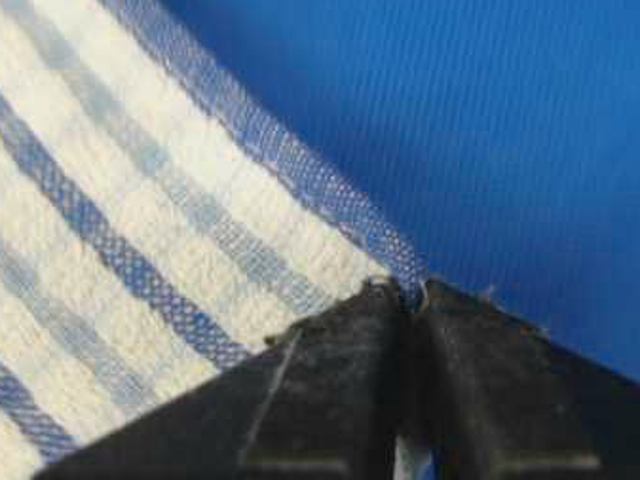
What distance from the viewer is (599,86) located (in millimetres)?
205

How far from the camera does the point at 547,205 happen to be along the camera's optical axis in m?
0.20

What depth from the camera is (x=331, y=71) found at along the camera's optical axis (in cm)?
20.7

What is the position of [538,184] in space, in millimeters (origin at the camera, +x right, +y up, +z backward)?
(36, 9, -201)

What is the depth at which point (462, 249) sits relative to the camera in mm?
200

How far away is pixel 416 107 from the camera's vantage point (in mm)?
205

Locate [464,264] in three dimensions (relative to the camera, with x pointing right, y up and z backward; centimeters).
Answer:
(2.3, -0.4, -19.9)

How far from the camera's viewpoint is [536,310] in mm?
197

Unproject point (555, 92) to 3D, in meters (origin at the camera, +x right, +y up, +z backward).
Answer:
(0.039, 0.025, -0.205)

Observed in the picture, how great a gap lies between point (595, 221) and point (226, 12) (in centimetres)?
7.1

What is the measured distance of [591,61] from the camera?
206 mm

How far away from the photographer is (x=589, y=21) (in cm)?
20.7

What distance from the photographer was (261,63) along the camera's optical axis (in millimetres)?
208
